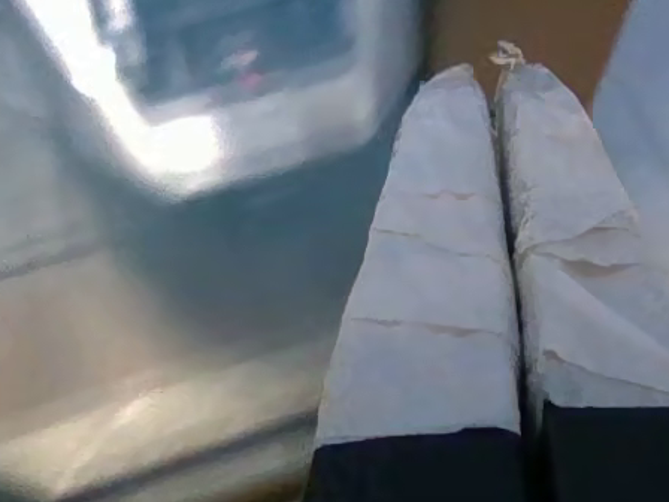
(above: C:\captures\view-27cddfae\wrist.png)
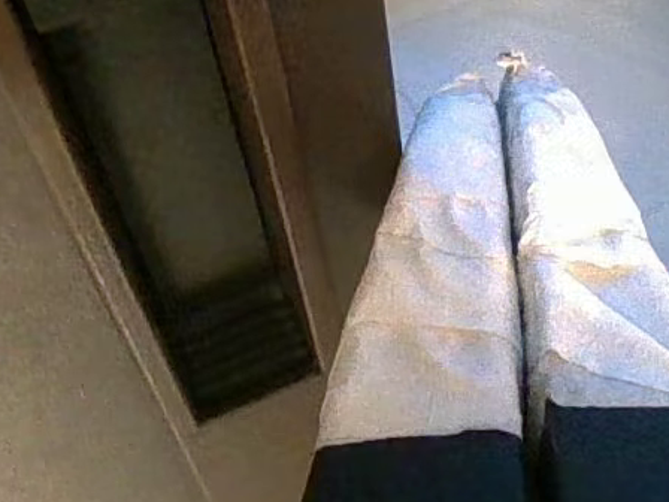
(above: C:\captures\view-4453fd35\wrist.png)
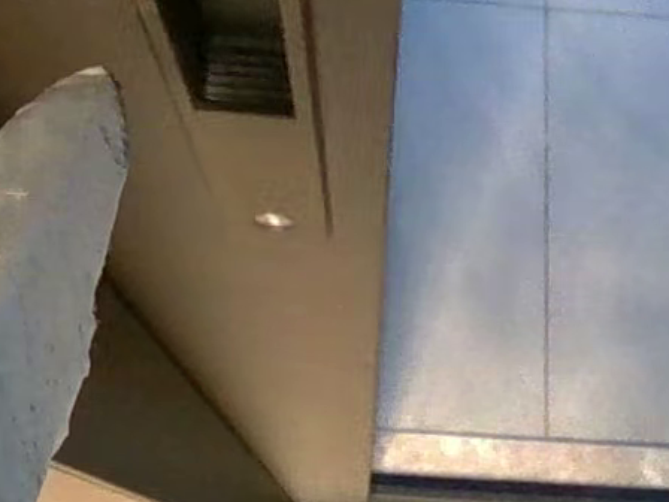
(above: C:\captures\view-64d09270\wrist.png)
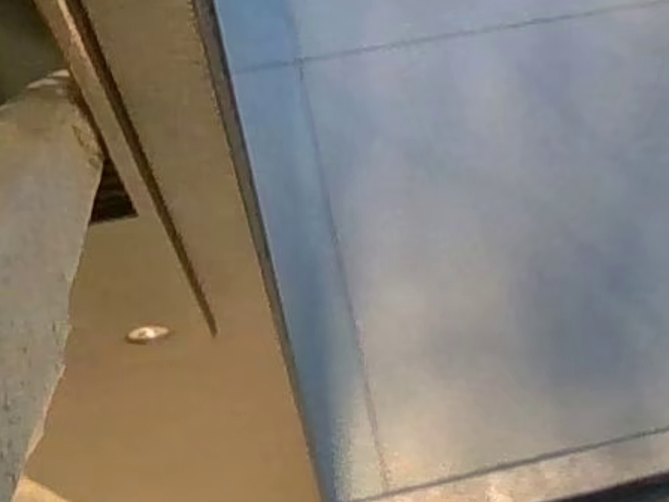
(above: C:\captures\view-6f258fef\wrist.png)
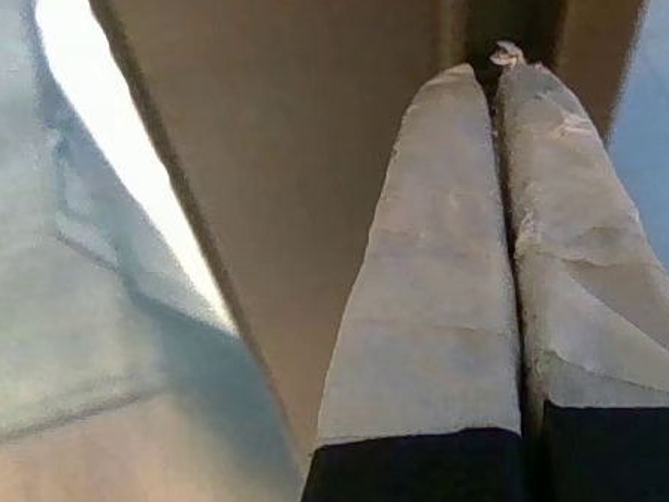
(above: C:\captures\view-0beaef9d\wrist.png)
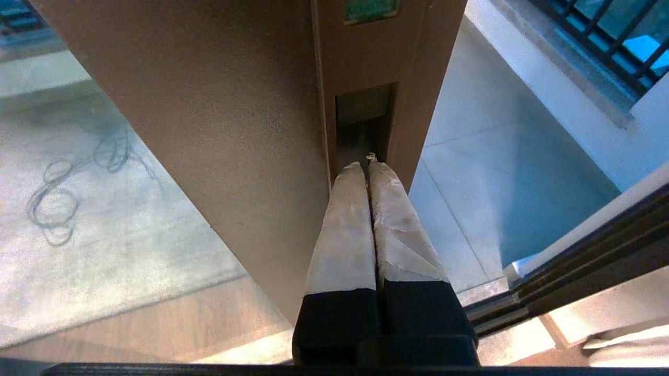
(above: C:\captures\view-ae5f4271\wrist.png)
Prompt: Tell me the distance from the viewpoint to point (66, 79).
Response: About 1.52 m from the camera.

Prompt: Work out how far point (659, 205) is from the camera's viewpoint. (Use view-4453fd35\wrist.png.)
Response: Roughly 1.46 m.

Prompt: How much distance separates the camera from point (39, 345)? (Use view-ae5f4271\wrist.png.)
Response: Its depth is about 1.08 m.

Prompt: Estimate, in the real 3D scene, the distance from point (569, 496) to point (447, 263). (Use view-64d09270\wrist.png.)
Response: Approximately 0.32 m.

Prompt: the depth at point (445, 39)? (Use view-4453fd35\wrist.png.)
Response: Close to 1.74 m.

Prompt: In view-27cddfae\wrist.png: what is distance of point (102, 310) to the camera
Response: 1.33 m or so.

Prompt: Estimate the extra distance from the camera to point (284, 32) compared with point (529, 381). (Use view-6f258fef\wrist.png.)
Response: 0.18 m more distance.

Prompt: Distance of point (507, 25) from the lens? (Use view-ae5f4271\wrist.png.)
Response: Looks like 1.57 m.

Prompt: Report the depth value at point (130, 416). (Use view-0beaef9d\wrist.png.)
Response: Looks like 1.24 m.

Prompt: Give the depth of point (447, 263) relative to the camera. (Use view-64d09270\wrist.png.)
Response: It's about 1.25 m away.

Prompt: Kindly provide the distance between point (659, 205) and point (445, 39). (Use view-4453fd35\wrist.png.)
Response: I get 0.51 m.

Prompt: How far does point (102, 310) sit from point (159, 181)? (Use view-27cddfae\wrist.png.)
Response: Around 0.19 m, point to point.

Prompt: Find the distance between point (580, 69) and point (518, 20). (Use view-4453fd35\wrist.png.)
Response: Just about 0.17 m.

